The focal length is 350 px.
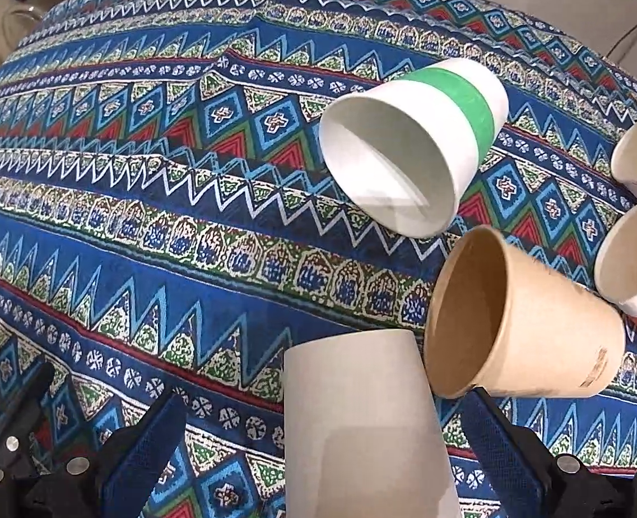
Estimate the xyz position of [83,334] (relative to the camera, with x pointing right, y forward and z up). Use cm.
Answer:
(-13.9, 16.4, -4.0)

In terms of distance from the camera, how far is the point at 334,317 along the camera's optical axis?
0.166 meters

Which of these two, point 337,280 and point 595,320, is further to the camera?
point 337,280

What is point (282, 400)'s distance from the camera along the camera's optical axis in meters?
0.154

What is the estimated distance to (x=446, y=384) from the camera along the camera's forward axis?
0.130 metres

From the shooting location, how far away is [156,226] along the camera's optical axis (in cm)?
18.4

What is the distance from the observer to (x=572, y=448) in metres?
0.137

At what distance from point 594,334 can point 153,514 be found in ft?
0.774

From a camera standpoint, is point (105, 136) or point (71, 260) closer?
point (71, 260)

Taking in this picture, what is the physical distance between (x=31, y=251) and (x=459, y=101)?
0.278m

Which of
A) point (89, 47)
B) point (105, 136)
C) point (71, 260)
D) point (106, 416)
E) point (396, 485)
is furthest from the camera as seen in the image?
point (89, 47)

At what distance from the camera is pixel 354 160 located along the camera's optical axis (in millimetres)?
180

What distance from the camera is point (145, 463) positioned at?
71 millimetres

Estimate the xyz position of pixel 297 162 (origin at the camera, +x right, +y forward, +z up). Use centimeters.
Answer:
(-1.2, 19.3, 5.5)

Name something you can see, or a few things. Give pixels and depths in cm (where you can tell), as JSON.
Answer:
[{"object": "brown kraft paper cup", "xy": [522, 316], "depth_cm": 9.8}, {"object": "patterned blue tablecloth", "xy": [153, 237], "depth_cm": 18.2}, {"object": "green band", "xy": [470, 102]}]

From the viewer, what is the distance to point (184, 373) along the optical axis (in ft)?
0.522

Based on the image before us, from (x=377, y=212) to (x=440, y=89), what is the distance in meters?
0.074
